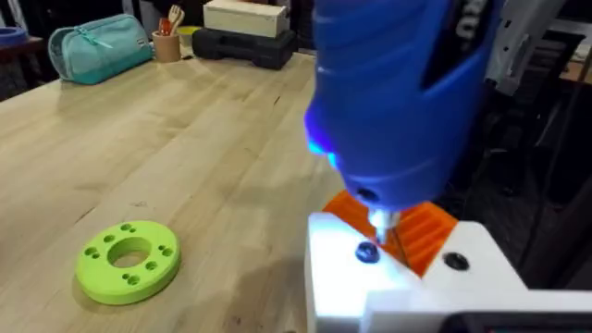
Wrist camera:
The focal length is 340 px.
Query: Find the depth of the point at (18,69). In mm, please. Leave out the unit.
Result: 2390
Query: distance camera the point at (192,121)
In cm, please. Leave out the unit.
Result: 57.5
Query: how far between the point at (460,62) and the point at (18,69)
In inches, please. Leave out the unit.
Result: 122.7
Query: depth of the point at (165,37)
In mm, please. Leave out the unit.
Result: 766
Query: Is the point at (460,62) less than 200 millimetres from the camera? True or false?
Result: True.
